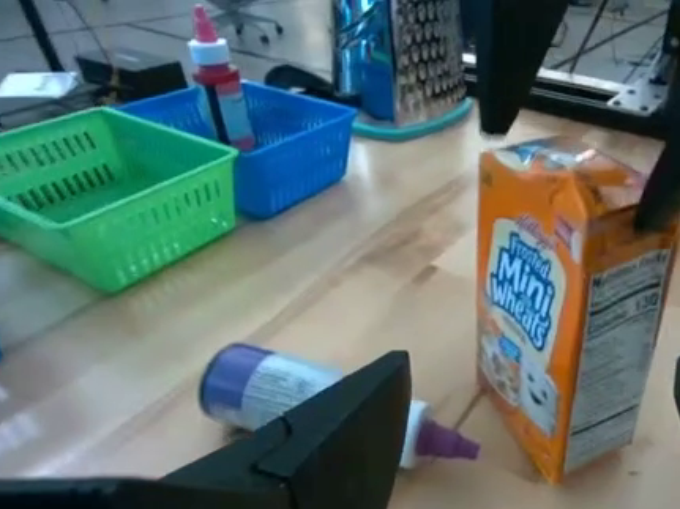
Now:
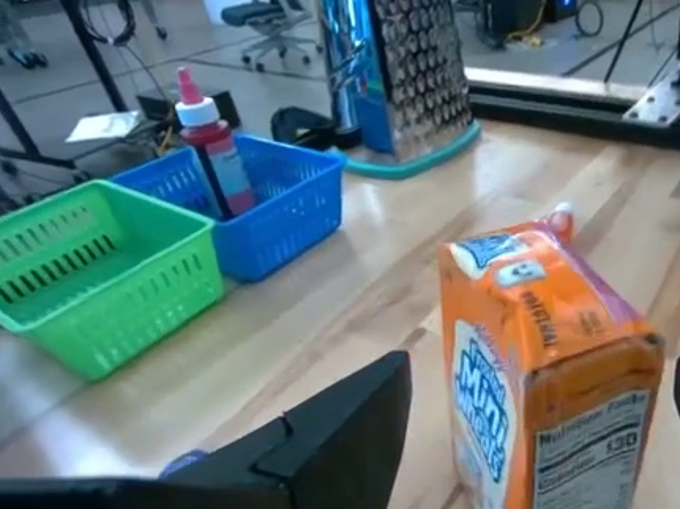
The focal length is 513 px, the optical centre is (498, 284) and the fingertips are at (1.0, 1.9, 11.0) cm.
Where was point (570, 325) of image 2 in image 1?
[614, 188]
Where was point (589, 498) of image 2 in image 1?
[621, 353]
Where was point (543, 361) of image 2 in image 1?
[597, 212]
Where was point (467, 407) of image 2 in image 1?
[506, 297]
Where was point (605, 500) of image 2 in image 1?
[631, 358]
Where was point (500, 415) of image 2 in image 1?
[545, 287]
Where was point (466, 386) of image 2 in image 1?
[504, 279]
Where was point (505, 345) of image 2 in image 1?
[553, 220]
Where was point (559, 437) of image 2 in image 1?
[606, 282]
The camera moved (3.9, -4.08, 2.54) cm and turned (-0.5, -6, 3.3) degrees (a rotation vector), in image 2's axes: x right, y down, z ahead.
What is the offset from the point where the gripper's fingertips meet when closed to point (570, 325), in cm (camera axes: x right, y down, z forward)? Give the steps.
In image 1: (614, 188)
Lens distortion: small
Corrected for the turn = (614, 188) rotated by (0.5, 6, -3.3) degrees = (666, 172)
Parallax in y = 172 − 325 = -153 px
Pixels from centre = 172 − 284 = -112 px
Depth = (focal length × move down − pixels from centre × move ahead) ÷ parallax = (513 × (-4.08) − (-112) × 2.54) ÷ (-153) = (-2093.04 − (-284.48)) ÷ (-153) = -1808.56 ÷ (-153) = 11.8 cm
Right of the camera = (x − centre x) × depth ÷ focal length = (570 − 498) × 11.8 ÷ 513 = 1.7 cm
Down from the camera = (y − centre y) × depth ÷ focal length = (325 − 284) × 11.8 ÷ 513 = 0.9 cm
Offset = (right, down, depth) − fingertips = (1.7, 0.9, 11.8) − (1.0, 1.9, 11.0) = (0.7, -1.0, 0.8) cm
Between the fingers? maybe
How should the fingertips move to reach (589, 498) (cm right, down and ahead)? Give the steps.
In image 1: (621, 353)
Lens distortion: small
Corrected for the turn = (621, 353) rotated by (0.5, 6, -3.3) degrees = (683, 342)
Parallax in y = 342 − 498 = -156 px
Pixels from centre = 342 − 284 = 58 px
Depth = (focal length × move down − pixels from centre × move ahead) ÷ parallax = (513 × (-4.08) − 58 × 2.54) ÷ (-156) = (-2093.04 − 147.32) ÷ (-156) = -2240.36 ÷ (-156) = 14.4 cm
Right of the camera = (x − centre x) × depth ÷ focal length = (589 − 498) × 14.4 ÷ 513 = 2.6 cm
Down from the camera = (y − centre y) × depth ÷ focal length = (498 − 284) × 14.4 ÷ 513 = 6.0 cm
Offset = (right, down, depth) − fingertips = (2.6, 6.0, 14.4) − (1.0, 1.9, 11.0) = (1.6, 4.1, 3.4) cm
Between the fingers? no
